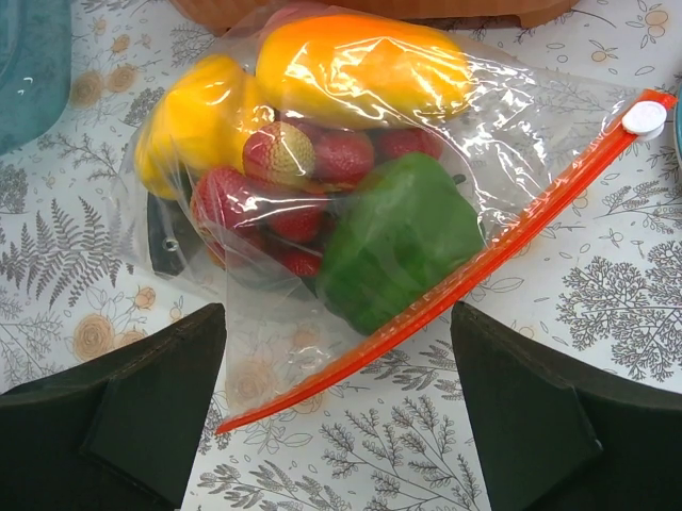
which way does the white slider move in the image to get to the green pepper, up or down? down
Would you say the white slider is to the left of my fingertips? no
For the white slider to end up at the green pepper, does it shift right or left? left
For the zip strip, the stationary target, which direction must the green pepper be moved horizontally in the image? right
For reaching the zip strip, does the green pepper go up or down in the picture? up
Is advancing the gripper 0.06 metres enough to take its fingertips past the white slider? no
